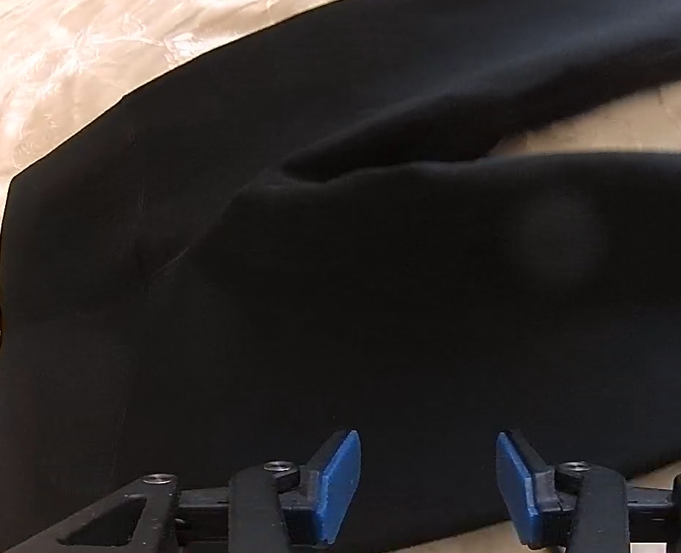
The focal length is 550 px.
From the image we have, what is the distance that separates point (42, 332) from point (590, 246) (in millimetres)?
298

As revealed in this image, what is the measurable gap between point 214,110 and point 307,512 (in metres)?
0.268

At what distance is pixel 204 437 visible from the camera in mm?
223

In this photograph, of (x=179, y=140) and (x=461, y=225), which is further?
(x=179, y=140)

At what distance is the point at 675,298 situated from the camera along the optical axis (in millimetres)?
178

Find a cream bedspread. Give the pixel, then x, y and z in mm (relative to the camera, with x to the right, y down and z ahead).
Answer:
(103, 9), at (-228, -247, 432)

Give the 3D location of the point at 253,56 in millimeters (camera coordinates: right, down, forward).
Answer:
(-57, -134, 316)

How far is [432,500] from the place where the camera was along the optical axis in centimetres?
17.9

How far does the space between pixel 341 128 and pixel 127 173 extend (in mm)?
137

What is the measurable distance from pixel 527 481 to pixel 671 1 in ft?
0.995

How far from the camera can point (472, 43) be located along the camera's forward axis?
27.2cm

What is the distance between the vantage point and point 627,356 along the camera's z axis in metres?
0.176

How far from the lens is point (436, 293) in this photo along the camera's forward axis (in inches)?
8.22

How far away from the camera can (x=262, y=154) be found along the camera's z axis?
0.282 meters

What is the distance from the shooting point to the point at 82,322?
0.285 m

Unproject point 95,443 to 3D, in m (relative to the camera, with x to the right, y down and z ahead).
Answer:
(-0.124, 0.079, 0.245)

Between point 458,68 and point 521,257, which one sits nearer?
point 521,257

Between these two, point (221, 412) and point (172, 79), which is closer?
point (221, 412)
